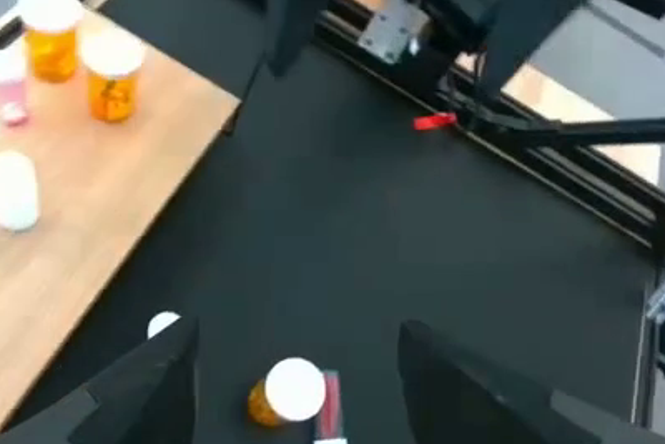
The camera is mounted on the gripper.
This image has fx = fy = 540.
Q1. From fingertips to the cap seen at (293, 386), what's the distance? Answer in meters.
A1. That's about 0.287 m.

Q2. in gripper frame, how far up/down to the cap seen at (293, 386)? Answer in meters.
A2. Go 0.169 m down.

